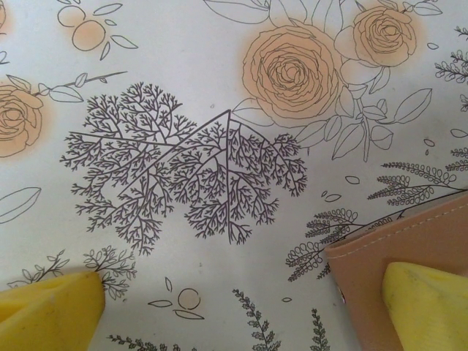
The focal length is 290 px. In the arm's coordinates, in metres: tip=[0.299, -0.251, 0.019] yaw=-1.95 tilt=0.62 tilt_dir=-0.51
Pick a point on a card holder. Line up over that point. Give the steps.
Card holder: pixel (429, 238)
Going straight down, the gripper lands at: (240, 277)
Offset right in the picture ≈ 0.064 m
Offset up in the picture ≈ 0.013 m
Picture right, in the arm's axes = (cos(yaw), sin(yaw)) = (cos(-1.95), sin(-1.95)) = (-0.370, -0.929)
Picture up, in the arm's axes = (-sin(yaw), cos(yaw)) = (0.929, -0.370)
Move = offset right × picture right + offset up × picture up = 0.064 × (-0.370, -0.929) + 0.013 × (0.929, -0.370) = (-0.012, -0.064) m
Target = tip + move = (0.299, -0.251) + (-0.012, -0.064) = (0.287, -0.315) m
Length of the move = √((-0.012)² + (-0.064)²) = 0.065 m
Lined up already (within 0.02 m)? 0.065 ≥ 0.02, so no
